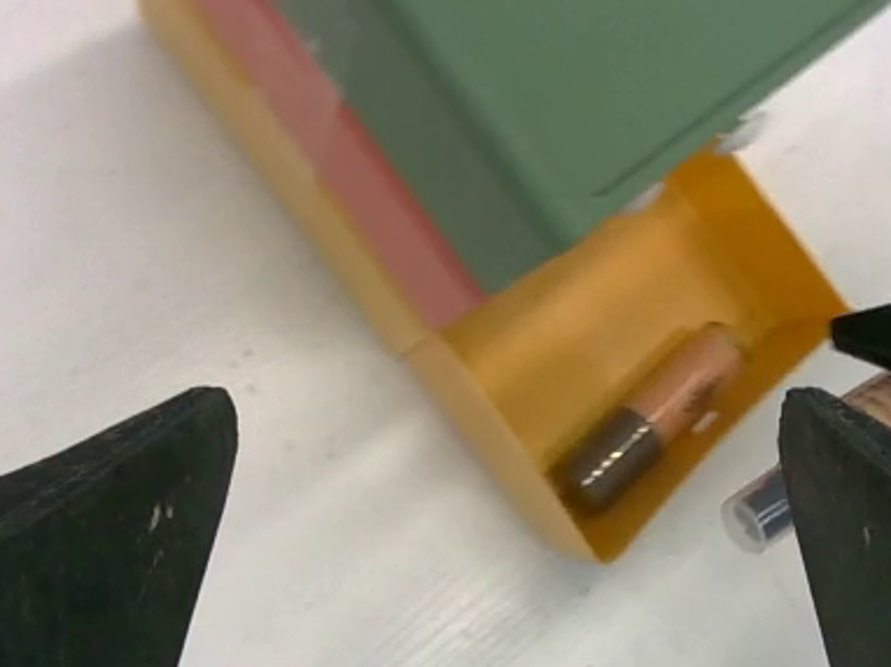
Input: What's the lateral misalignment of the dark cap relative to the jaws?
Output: 40 millimeters right, more or less.
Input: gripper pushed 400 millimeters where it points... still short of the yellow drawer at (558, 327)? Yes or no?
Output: No.
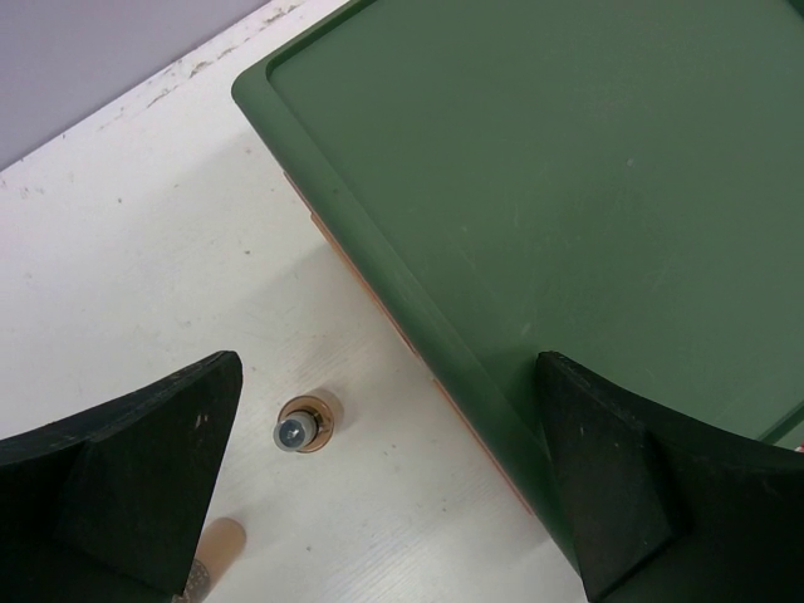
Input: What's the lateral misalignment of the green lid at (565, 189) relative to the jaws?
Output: 57 millimeters right, more or less.
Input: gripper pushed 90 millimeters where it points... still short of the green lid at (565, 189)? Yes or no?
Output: No.
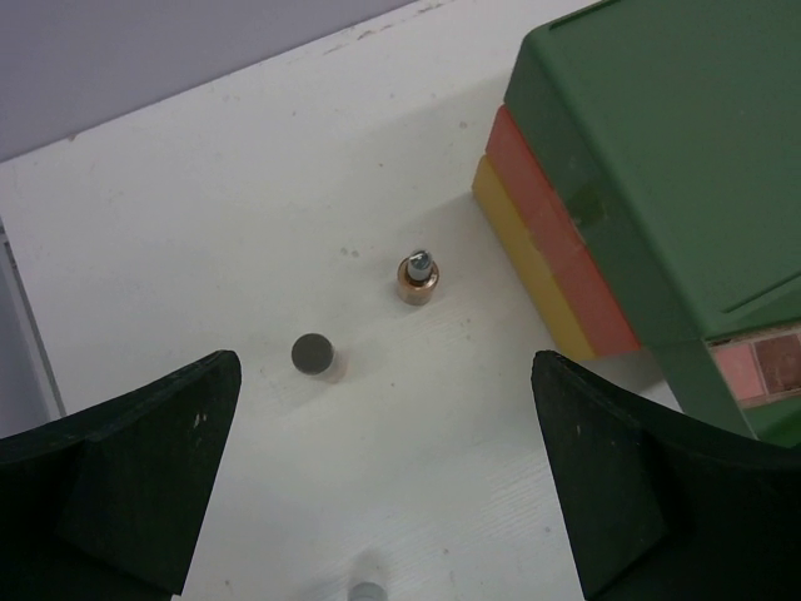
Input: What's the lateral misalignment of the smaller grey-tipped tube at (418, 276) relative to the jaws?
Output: 18 millimeters right, more or less.
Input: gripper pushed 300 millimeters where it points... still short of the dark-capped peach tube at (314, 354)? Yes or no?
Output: No.
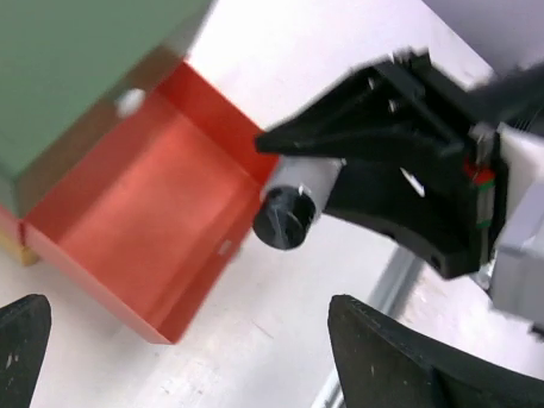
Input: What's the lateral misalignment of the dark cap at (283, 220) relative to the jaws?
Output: 47 millimeters right, more or less.
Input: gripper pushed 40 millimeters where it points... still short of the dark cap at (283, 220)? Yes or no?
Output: Yes.
